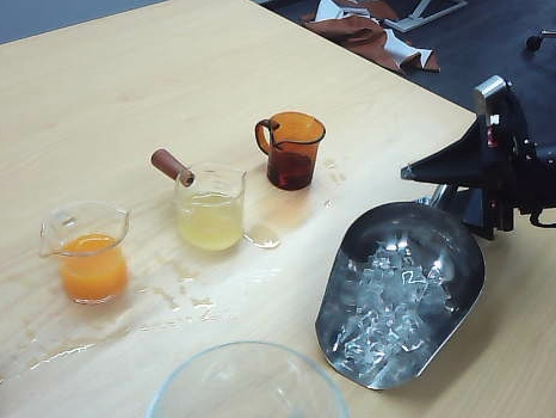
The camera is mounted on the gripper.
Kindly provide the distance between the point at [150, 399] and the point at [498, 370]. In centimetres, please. 27.1
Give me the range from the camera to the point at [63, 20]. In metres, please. 2.063
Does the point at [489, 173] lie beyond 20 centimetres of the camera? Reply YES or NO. YES
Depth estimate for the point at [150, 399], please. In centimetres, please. 38.3
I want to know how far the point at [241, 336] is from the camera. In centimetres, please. 43.0
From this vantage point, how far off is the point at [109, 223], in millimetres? 442
